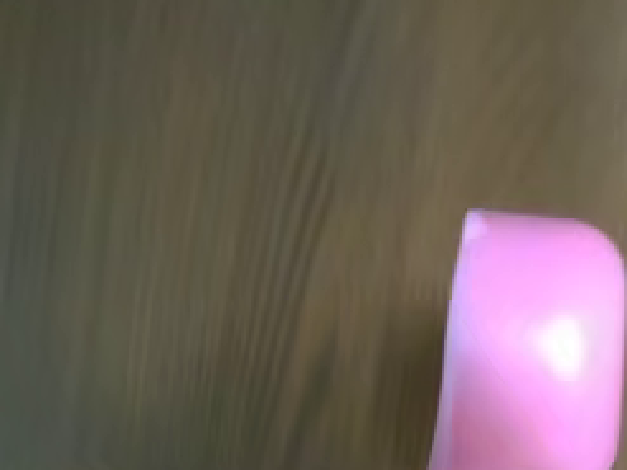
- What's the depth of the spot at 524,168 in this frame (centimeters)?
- The spot at 524,168 sits about 18.8 cm away.
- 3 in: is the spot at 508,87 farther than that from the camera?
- yes
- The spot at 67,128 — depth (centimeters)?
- Maybe 28.5 cm.
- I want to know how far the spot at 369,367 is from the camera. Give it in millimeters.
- The spot at 369,367 sits about 209 mm away.
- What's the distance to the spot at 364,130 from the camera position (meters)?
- Its depth is about 0.216 m.
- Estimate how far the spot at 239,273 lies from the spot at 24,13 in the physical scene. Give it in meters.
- 0.134 m
